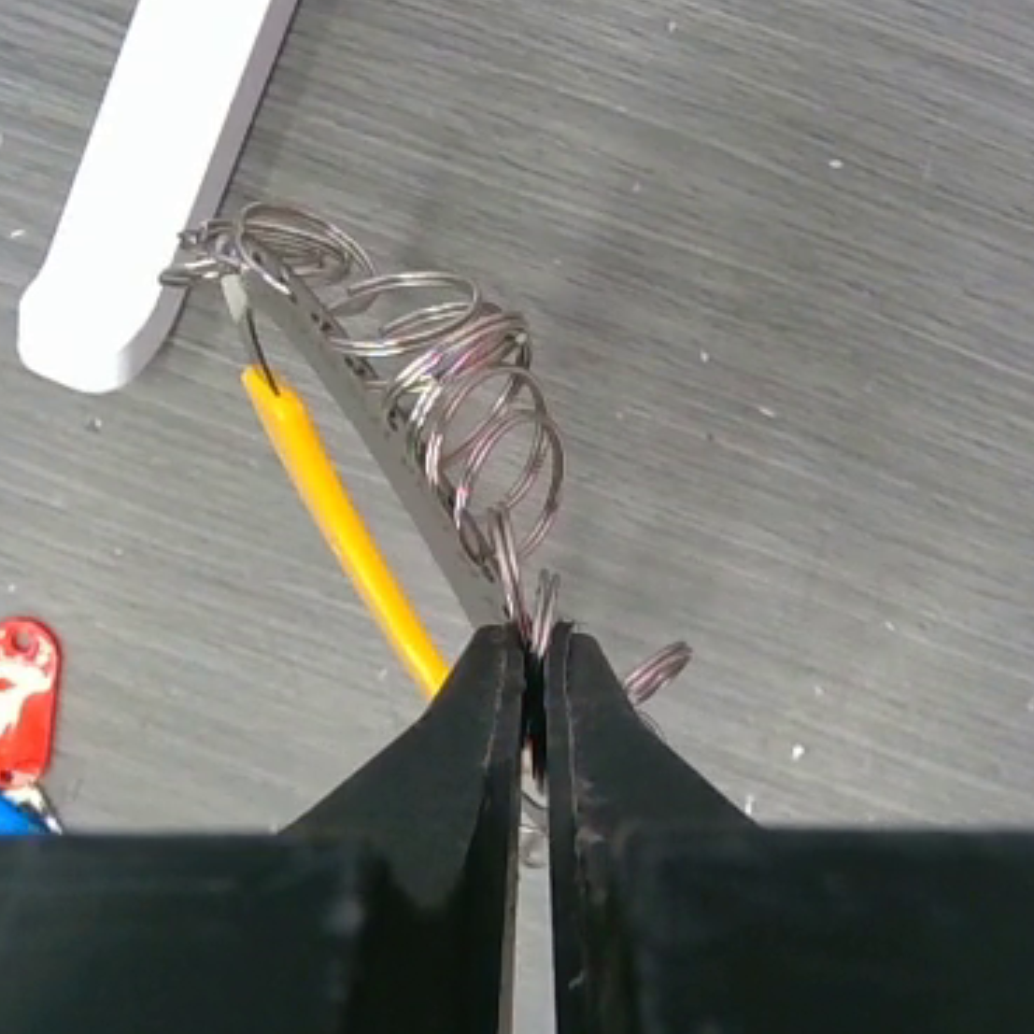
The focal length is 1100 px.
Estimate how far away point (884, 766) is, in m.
0.293
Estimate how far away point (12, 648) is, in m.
0.303
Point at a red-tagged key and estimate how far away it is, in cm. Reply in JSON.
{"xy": [21, 651], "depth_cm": 30.3}
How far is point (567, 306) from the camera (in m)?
0.284
